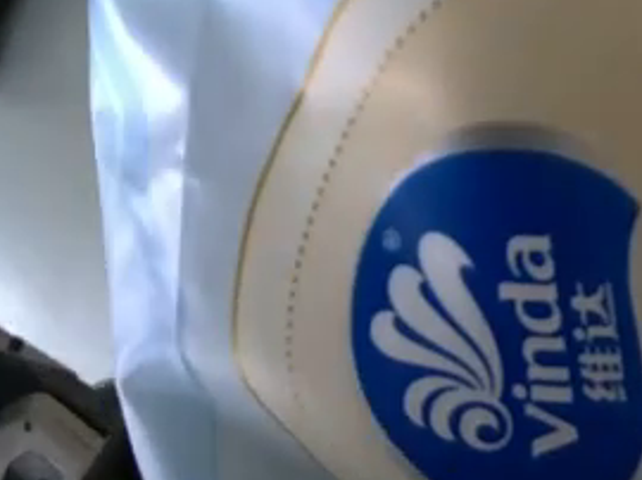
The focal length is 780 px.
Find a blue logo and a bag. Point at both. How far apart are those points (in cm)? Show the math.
Blue logo: at (495, 350), depth ≈ 6.3 cm
Bag: at (590, 141), depth ≈ 5.9 cm
Difference in the image plane ≈ 1.8 cm
Depth difference = 6.3 - 5.9 = 0.4 cm
Total distance = √(difference in the image plane² + depth difference²) = √(1.8² + 0.4²) = 1.8 cm
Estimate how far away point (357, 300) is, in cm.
6.3
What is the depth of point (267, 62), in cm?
6.2
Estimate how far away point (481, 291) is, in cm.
6.1
